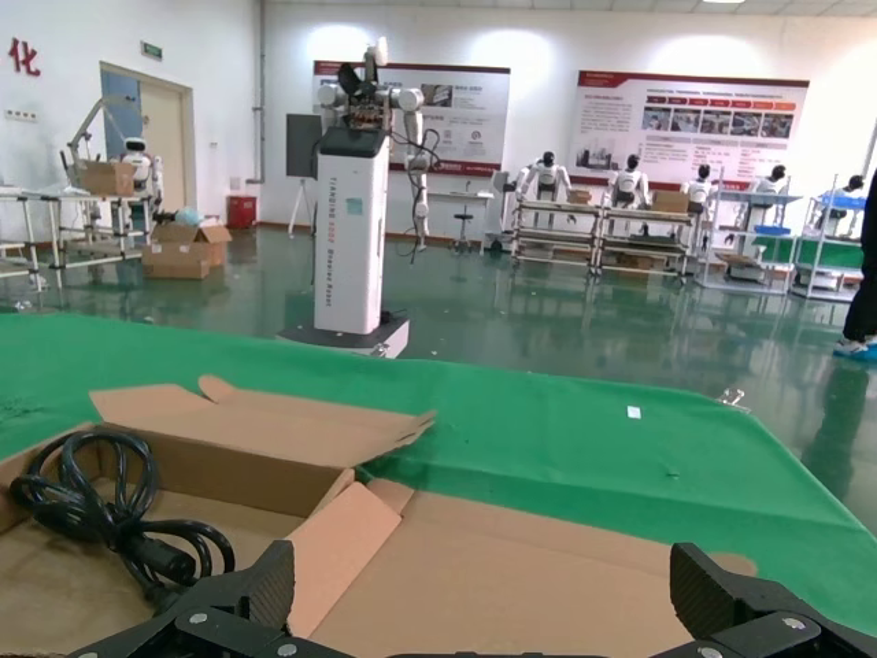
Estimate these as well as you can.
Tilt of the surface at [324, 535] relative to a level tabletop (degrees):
50 degrees
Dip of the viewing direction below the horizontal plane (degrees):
16 degrees
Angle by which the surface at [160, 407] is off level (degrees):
29 degrees
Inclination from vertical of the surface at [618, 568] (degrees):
85 degrees
